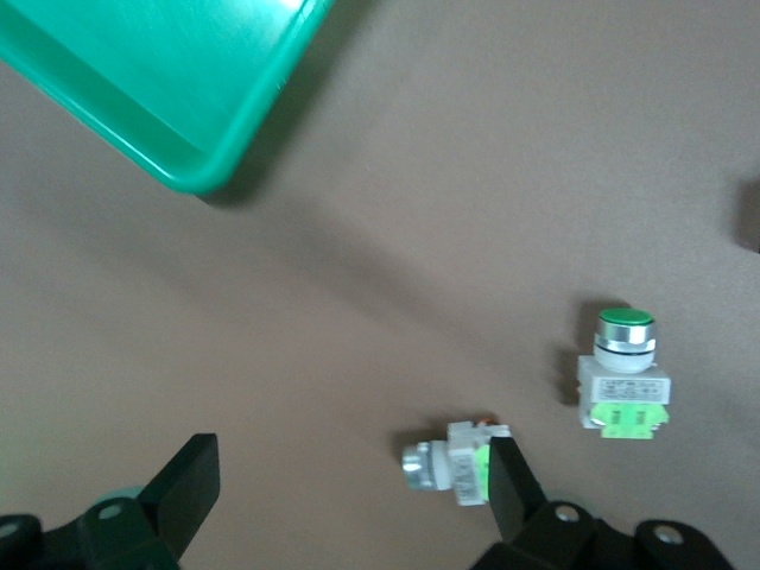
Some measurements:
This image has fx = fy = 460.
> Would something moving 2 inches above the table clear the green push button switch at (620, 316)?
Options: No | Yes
Yes
